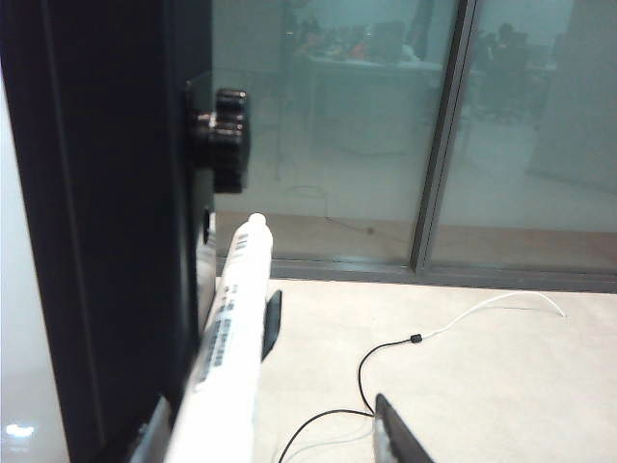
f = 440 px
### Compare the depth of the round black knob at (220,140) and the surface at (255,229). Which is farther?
surface at (255,229)

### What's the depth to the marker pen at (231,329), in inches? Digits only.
4.2

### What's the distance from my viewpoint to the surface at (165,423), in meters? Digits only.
0.094

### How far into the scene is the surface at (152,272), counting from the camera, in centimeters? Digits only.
9.1

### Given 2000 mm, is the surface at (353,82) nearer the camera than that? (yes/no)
yes

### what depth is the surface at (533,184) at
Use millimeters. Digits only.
1664

